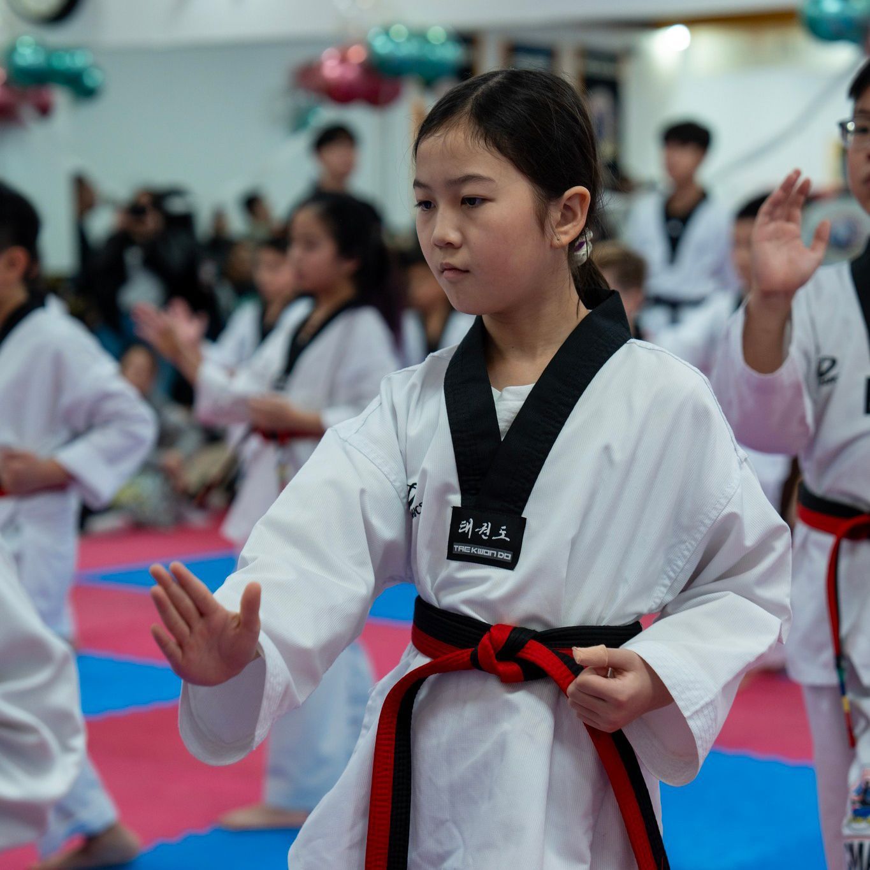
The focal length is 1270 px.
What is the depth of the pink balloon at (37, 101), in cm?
1107.0
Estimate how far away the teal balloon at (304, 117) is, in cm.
1095.3
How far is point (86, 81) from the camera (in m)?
10.625
